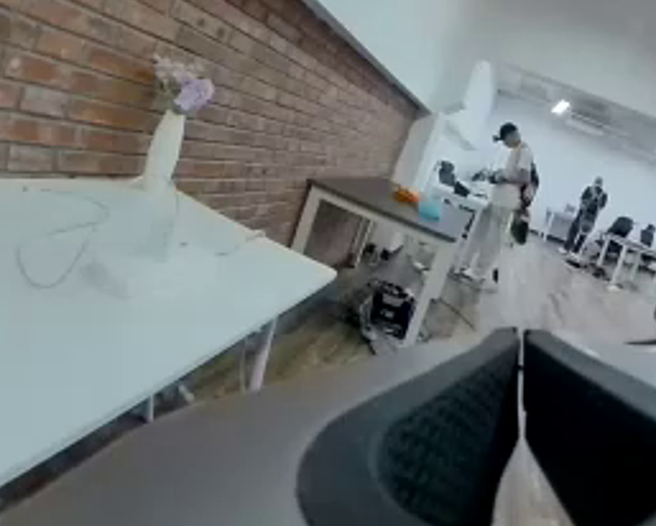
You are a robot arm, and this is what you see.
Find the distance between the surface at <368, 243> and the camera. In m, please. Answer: 3.61 m
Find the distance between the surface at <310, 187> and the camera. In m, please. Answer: 2.14 m
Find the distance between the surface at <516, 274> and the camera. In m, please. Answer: 4.30 m
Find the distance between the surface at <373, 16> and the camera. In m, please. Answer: 1.50 m
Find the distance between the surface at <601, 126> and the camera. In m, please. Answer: 3.88 m
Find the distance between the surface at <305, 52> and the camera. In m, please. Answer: 1.50 m
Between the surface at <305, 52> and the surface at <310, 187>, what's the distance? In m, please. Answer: 0.78 m
